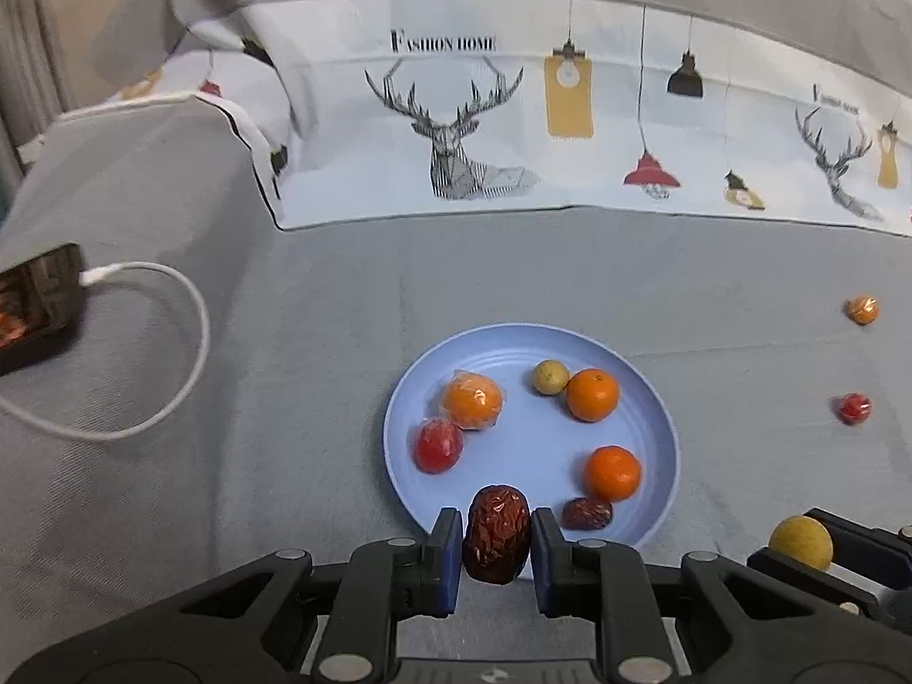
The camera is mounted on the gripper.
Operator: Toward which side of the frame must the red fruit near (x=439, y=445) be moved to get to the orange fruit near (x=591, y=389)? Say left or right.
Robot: right
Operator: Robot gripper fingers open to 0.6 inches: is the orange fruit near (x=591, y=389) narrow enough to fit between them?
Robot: no
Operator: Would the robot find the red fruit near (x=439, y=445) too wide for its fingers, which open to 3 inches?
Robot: no
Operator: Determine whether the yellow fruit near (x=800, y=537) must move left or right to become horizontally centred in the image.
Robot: left
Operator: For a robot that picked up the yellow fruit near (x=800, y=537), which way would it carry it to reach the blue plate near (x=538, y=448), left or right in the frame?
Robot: left
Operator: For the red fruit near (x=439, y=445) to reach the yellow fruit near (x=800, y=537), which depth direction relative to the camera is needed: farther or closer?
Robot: closer
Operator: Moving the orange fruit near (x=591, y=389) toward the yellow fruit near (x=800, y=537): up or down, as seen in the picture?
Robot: down
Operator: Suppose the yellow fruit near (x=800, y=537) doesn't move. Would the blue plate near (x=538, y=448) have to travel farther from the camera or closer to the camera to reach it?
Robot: closer
